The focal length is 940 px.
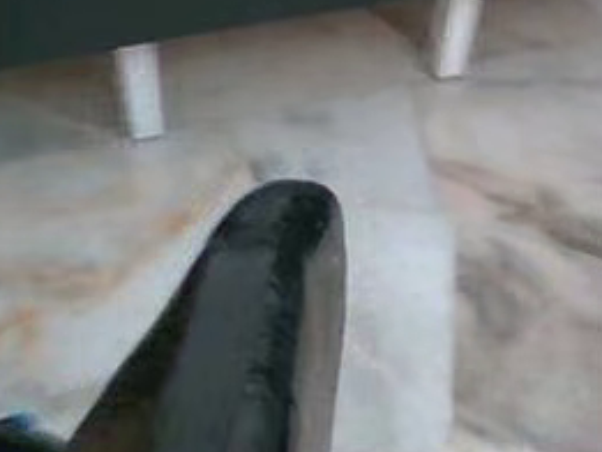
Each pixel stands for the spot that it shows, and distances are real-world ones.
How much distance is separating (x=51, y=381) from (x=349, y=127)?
1.432 feet

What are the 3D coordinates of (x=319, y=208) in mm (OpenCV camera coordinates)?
(2, -2, 85)

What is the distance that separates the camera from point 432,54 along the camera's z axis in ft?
3.72

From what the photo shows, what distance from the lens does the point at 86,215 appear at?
992 millimetres

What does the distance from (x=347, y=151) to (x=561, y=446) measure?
41.1 cm

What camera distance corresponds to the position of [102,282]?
942 mm

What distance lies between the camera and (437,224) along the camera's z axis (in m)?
1.00

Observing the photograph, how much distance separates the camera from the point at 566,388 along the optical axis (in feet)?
2.87

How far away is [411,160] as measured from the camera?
3.458 feet

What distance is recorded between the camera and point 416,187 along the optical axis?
1.03m

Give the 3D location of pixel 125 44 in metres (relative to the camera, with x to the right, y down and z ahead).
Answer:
(-0.154, -0.161, 0.847)

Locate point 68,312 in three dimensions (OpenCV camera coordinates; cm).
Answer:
(-22.3, 8.3, 91.9)

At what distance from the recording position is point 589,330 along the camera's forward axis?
3.003 feet

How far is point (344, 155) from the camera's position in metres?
1.06
